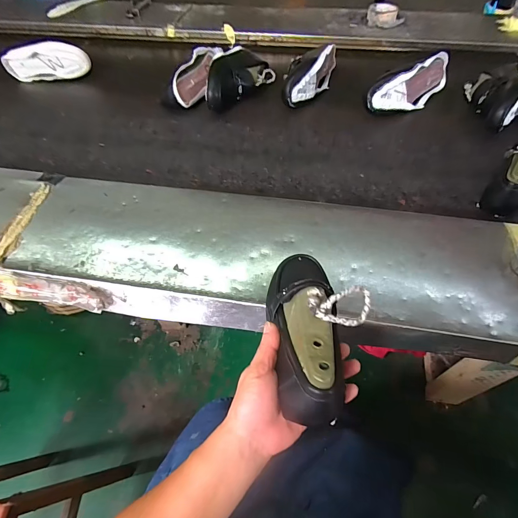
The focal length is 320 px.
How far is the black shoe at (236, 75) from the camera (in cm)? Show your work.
Edges: (205, 100), (268, 63)
Real size across the view ≈ 17.7 cm
Apparent size = √((268 - 205)² + (100 - 63)²) = 73 px
Distance from the camera = focal length · real size / apparent size = 320 · 17.7 / 73 = 77.6 cm
